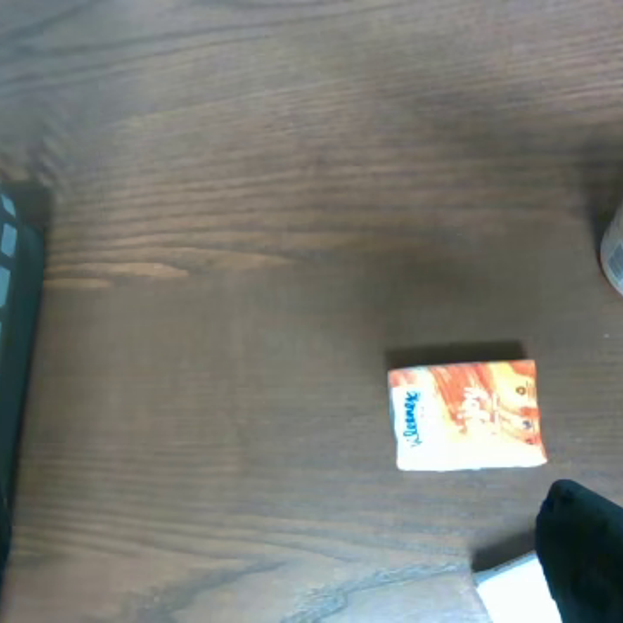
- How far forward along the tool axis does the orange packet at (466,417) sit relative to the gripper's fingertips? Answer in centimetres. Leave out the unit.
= 16
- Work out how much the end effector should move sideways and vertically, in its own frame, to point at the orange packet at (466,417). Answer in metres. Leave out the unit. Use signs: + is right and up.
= [0.10, -0.10]
